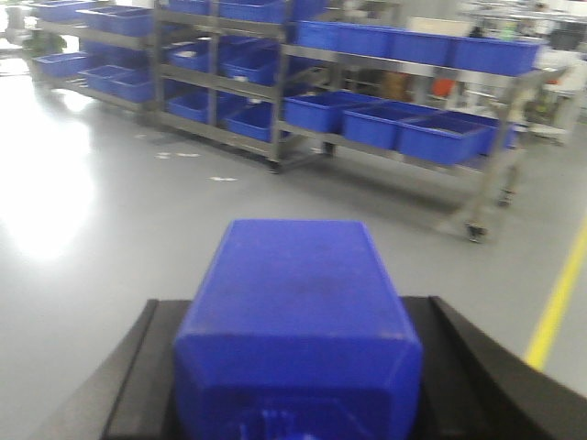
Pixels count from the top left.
more distant: the spot at pixel <30, 395> or the spot at pixel <305, 274>: The spot at pixel <30, 395>
3D dist the spot at pixel <548, 305> to the spot at pixel <305, 274>: 2.19 m
3D dist the spot at pixel <36, 194> to the spot at pixel <168, 271>: 1.11 m
the spot at pixel <256, 196> / the spot at pixel <30, 395> distance: 1.66 m
camera depth of the spot at pixel <168, 271>: 2.00 m
depth to the spot at pixel <256, 196>: 2.80 m
distance from camera to the spot at pixel <36, 194>: 2.58 m
the spot at pixel <548, 305> z-depth: 1.94 m
